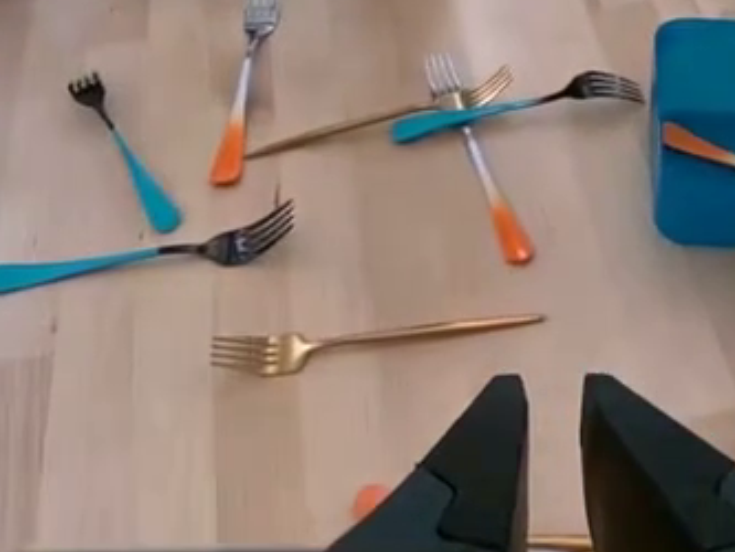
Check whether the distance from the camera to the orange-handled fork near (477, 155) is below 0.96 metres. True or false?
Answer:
True.
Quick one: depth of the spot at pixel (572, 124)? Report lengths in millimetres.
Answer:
It's about 476 millimetres away.
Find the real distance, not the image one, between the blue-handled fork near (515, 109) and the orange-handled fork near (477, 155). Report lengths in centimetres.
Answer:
That's roughly 4.5 centimetres.
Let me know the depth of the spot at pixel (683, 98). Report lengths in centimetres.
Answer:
The depth is 45.0 centimetres.
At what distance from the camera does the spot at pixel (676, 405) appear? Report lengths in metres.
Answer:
Around 0.365 metres.
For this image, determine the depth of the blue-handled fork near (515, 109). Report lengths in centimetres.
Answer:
The blue-handled fork near (515, 109) sits about 48.5 centimetres away.
